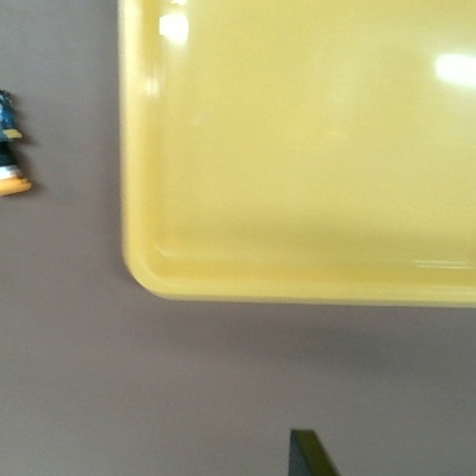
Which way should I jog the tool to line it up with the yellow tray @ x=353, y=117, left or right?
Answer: right
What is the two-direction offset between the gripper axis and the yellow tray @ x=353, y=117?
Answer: Right by 15.0 centimetres, then up by 14.2 centimetres.
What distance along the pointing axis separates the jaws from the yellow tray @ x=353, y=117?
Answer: Approx. 24.8 centimetres.
